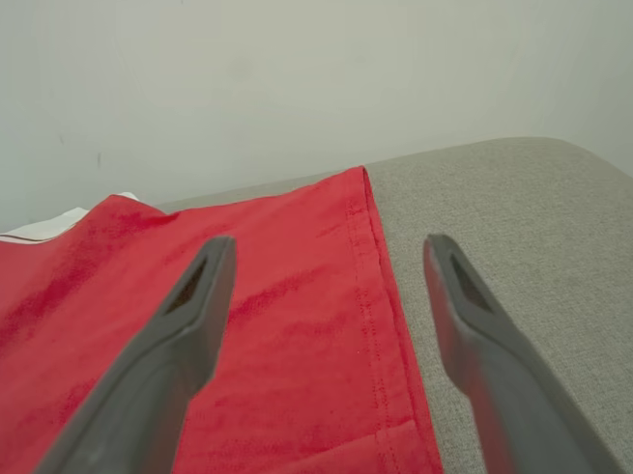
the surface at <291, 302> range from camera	11.7 inches.
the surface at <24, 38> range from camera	20.3 inches.
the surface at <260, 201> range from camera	16.2 inches.
